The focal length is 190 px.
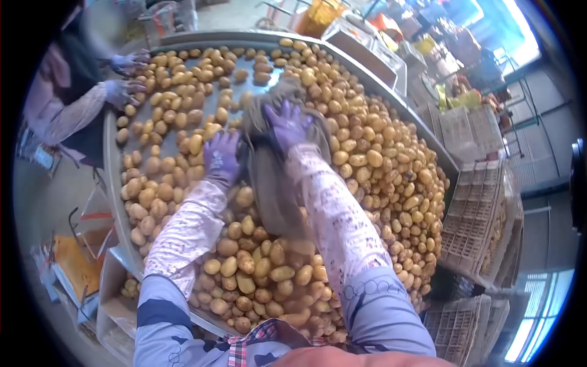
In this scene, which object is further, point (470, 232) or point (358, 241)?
point (470, 232)

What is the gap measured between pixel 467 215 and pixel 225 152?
892 mm

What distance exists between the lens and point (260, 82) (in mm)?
540

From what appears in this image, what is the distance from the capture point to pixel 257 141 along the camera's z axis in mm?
413

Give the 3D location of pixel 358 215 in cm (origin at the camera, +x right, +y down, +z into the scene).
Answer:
(8.7, 4.3, 27.0)

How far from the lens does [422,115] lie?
1.215 metres

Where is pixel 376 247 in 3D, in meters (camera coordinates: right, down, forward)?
(0.107, 0.084, 0.237)

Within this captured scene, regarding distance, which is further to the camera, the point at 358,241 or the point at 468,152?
the point at 468,152

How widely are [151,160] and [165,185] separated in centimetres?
10.2

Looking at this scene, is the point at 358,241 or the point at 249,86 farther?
the point at 249,86

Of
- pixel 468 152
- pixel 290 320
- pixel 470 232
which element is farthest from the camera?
pixel 468 152

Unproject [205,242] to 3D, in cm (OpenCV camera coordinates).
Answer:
(-18.6, 10.9, 32.6)

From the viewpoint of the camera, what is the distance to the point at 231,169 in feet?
1.218

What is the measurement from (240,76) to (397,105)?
1.996 ft

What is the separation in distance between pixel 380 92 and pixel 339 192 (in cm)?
60.9

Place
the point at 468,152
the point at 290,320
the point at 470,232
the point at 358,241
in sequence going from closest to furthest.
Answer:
the point at 358,241
the point at 290,320
the point at 470,232
the point at 468,152

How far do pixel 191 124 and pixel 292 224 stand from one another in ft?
1.340

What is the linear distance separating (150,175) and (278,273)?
0.434 m

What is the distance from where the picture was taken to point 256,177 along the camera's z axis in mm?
410

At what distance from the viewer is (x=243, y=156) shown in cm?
41.6

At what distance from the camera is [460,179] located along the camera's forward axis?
0.655 m

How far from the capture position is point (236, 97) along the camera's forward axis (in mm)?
527

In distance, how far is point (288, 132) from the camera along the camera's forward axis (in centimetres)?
39.4
